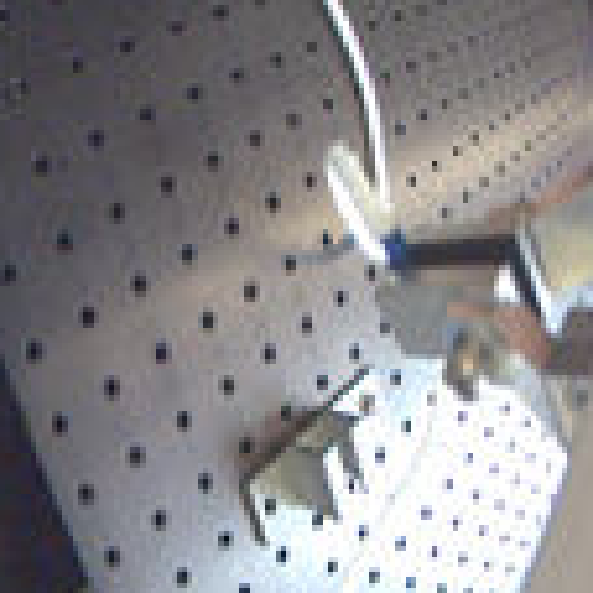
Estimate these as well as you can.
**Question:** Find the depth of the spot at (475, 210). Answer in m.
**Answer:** Around 0.36 meters

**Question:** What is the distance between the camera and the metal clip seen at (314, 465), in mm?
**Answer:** Around 252 millimeters

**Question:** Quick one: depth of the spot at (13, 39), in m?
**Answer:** Around 0.19 meters

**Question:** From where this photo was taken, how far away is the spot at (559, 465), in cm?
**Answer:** Around 45 centimeters

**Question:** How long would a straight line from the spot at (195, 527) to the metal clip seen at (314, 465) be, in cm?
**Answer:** Around 6 centimeters

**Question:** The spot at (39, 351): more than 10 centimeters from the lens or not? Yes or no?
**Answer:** Yes

